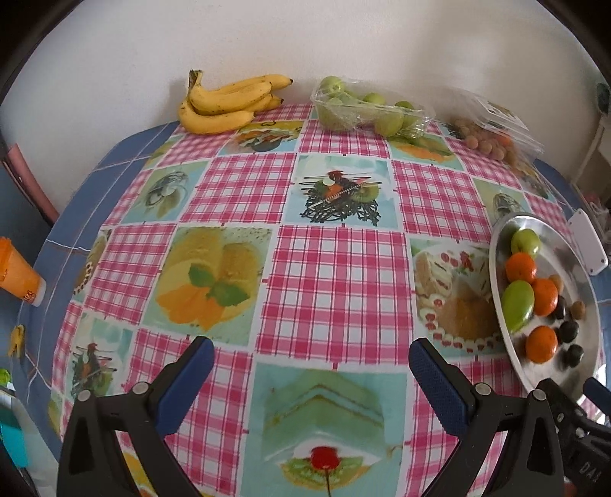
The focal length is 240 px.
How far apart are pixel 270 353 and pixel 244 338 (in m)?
0.024

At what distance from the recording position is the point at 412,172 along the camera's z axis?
10.47 inches

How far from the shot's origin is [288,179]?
26.4cm

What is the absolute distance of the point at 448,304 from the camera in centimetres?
18.1

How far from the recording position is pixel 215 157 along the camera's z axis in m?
0.300

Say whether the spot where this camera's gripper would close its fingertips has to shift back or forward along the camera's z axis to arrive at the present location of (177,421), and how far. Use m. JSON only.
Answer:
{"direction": "back", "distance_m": 0.068}

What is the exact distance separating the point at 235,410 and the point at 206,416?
0.026 meters

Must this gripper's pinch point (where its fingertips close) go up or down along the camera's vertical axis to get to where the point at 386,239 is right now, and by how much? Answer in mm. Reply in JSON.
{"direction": "up", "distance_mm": 63}

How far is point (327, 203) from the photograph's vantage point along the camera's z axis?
0.243 metres

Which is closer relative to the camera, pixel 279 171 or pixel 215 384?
pixel 215 384

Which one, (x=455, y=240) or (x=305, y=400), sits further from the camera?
(x=455, y=240)

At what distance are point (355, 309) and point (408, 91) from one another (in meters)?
0.440

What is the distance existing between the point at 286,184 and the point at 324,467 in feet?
0.917

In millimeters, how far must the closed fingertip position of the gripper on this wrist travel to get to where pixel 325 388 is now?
58

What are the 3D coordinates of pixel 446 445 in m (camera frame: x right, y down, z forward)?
(0.106, 0.137, 0.120)

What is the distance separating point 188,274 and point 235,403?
0.127 m

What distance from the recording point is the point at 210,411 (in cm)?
14.5

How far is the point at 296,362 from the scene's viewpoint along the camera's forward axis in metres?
0.165

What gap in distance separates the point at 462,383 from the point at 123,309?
0.282 m

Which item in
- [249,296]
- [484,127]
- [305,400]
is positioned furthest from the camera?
[484,127]

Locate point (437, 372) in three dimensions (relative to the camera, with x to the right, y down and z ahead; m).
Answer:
(0.050, 0.041, 0.076)

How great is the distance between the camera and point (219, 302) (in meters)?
0.192

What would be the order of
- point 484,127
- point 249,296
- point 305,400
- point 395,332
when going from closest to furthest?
point 305,400
point 395,332
point 249,296
point 484,127

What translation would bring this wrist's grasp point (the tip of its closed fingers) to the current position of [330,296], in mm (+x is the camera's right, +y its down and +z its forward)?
(18, -12, 61)

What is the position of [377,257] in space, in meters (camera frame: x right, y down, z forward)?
(0.062, -0.010, 0.207)

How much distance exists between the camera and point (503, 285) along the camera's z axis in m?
0.182

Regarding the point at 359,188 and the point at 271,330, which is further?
the point at 359,188
